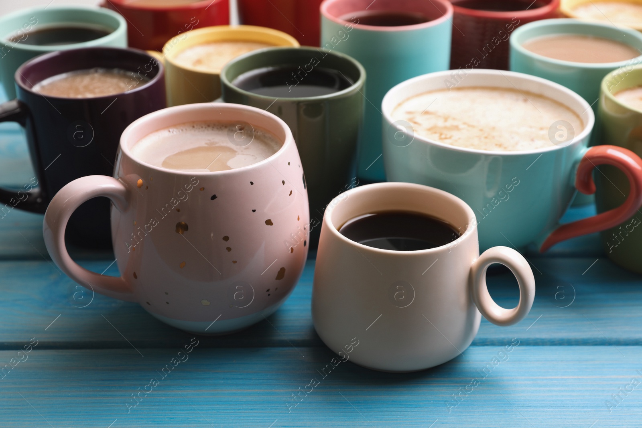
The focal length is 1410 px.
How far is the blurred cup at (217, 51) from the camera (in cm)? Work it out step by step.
Edge pixels: (163, 61), (299, 44)
True span ≈ 8.9 cm
Span in the image = sqrt((299 - 163)^2 + (61 - 44)^2) = 137 px
Depth = focal length * true span / span in the image = 1410 * 8.9 / 137 = 91.6 cm
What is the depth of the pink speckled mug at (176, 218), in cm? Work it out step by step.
Edge pixels: (44, 218), (309, 218)
True span ≈ 14.0 cm
Span in the image = 309 - 44 = 265 px
Depth = focal length * true span / span in the image = 1410 * 14.0 / 265 = 74.5 cm
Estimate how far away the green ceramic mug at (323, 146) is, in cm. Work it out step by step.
Edge pixels: (309, 47), (311, 248)
True span ≈ 11.8 cm
Span in the image = sqrt((311 - 309)^2 + (248 - 47)^2) = 201 px
Depth = focal length * true span / span in the image = 1410 * 11.8 / 201 = 82.8 cm
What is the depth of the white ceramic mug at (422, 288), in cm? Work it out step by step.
Edge pixels: (313, 279), (534, 279)
True span ≈ 11.6 cm
Span in the image = 534 - 313 = 221 px
Depth = focal length * true span / span in the image = 1410 * 11.6 / 221 = 74.0 cm
